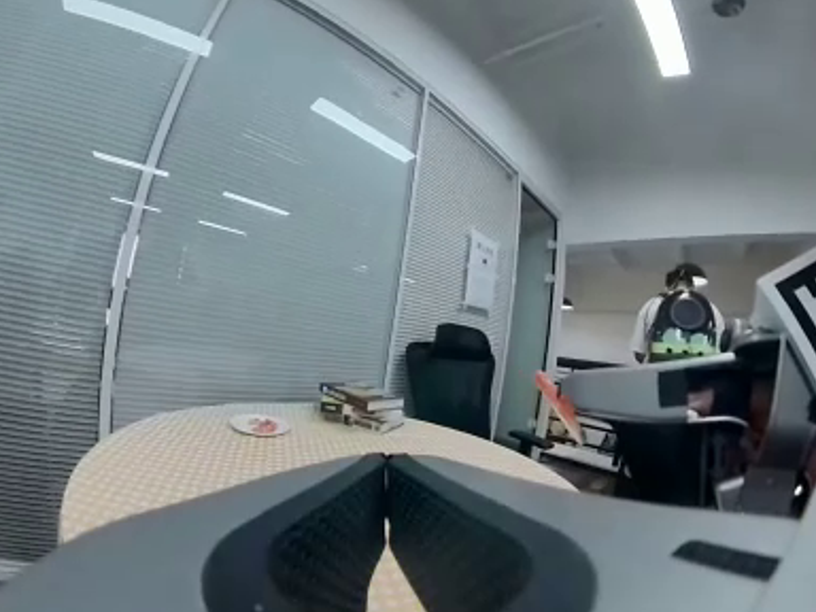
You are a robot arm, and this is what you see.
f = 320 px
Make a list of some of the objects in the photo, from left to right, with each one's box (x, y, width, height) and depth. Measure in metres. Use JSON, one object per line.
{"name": "stack of books", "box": [319, 382, 85, 52], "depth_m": 0.866}
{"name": "black office chair", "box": [406, 323, 89, 115], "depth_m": 1.506}
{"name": "white paper sign", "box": [463, 230, 36, 84], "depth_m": 1.938}

